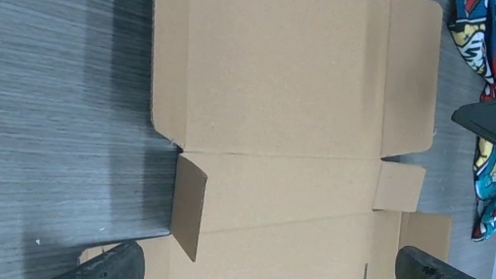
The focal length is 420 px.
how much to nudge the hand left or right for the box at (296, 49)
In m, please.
0.022 metres right.
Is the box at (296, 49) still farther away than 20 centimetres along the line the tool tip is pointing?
Yes.
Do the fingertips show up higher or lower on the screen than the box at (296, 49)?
Lower.
